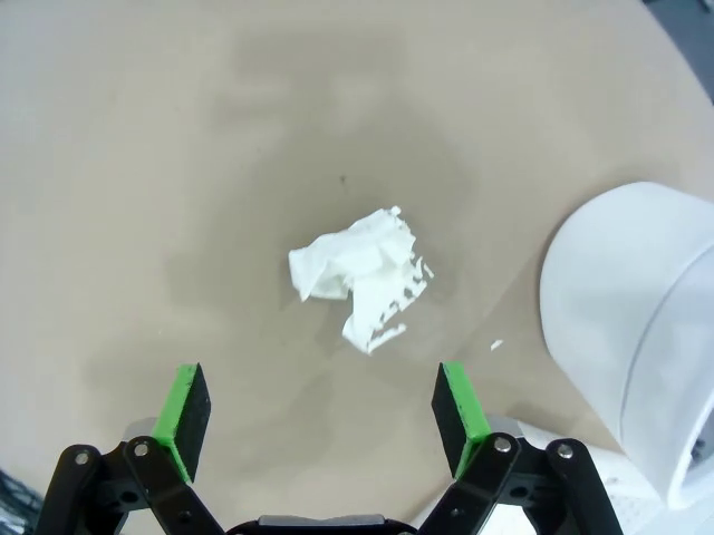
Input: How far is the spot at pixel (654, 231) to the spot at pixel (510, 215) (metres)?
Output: 0.079 metres
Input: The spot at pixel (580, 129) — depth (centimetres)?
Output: 19.4 centimetres
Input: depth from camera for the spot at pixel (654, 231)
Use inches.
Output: 6.2 inches
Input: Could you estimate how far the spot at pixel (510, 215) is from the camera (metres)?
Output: 0.209 metres
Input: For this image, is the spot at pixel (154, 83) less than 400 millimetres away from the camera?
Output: yes
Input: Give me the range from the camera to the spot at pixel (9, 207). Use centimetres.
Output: 17.3 centimetres
